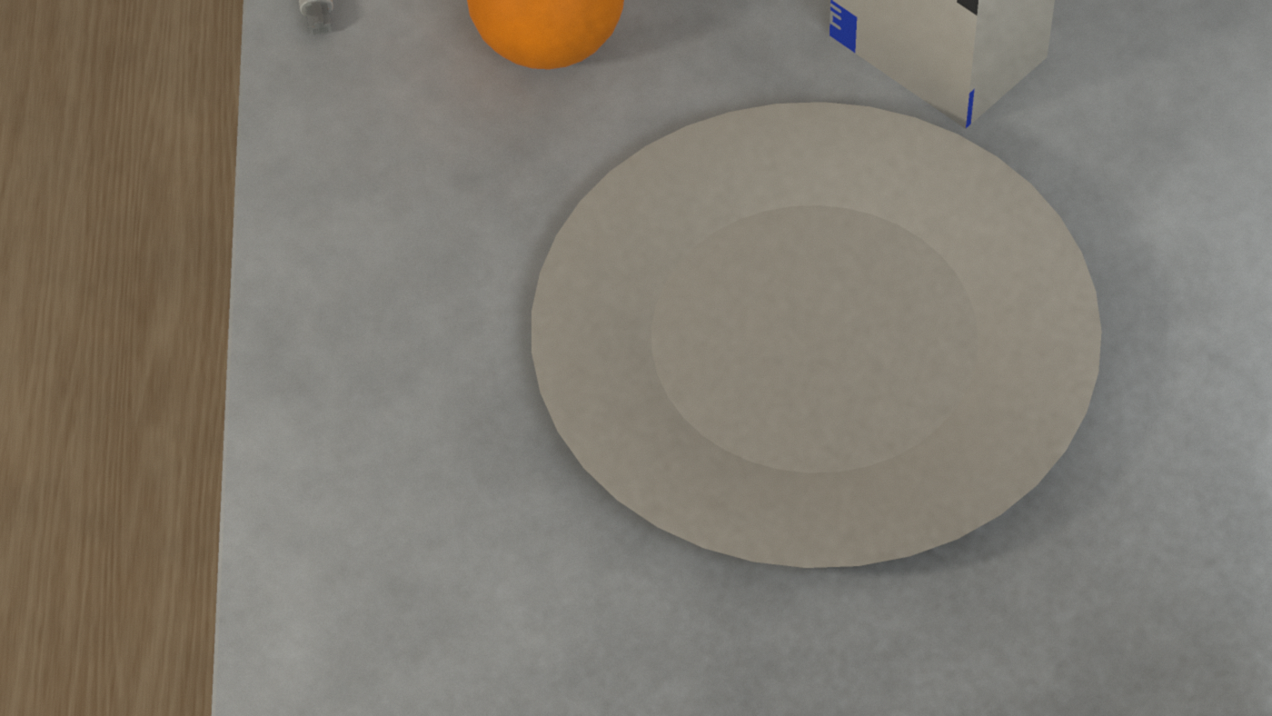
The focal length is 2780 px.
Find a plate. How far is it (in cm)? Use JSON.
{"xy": [816, 334], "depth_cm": 132.0}
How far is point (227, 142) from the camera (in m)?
2.243
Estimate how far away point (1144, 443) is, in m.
1.284
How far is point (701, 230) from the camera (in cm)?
135.6
